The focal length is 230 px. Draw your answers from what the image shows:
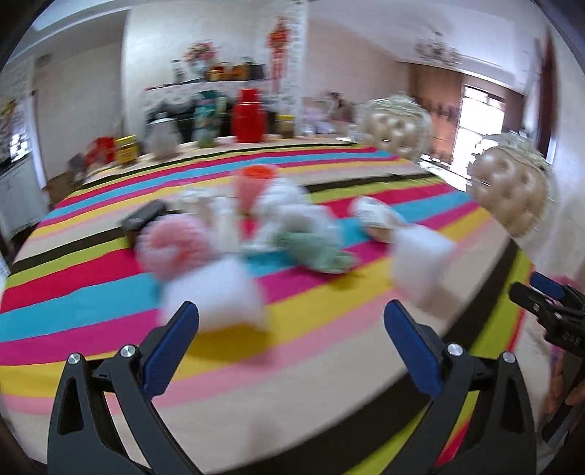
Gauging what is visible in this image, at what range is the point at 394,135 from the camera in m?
1.193

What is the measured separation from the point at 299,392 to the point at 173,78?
9.799 ft

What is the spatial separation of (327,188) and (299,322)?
343 mm

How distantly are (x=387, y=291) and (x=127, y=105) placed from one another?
115.78 inches

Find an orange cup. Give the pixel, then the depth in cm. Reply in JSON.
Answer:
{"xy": [252, 183], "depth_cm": 33.3}

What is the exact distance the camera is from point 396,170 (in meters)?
0.668

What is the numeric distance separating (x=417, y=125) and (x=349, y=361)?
139.5cm

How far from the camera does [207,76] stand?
199.5 cm

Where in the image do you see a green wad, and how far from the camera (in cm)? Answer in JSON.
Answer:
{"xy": [318, 252], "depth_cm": 25.1}

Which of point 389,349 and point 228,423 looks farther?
point 389,349

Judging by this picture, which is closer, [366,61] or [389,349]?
[389,349]

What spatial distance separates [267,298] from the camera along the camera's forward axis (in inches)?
9.00

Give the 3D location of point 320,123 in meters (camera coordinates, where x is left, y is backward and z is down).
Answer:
(-0.428, -3.045, -1.763)

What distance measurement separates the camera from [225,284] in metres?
0.173

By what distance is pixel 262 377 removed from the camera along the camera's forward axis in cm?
15.7

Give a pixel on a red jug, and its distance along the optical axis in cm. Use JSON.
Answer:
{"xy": [251, 117], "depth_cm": 80.9}

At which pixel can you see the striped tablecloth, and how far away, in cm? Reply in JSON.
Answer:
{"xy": [329, 318], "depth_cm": 21.0}

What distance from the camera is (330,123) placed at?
10.539 ft

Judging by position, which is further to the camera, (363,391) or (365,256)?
(365,256)

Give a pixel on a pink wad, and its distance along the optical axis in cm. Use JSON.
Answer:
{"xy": [172, 245], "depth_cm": 20.4}

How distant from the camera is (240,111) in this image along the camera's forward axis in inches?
31.39

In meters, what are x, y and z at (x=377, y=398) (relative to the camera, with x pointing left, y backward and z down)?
(-0.069, -0.141, 0.128)
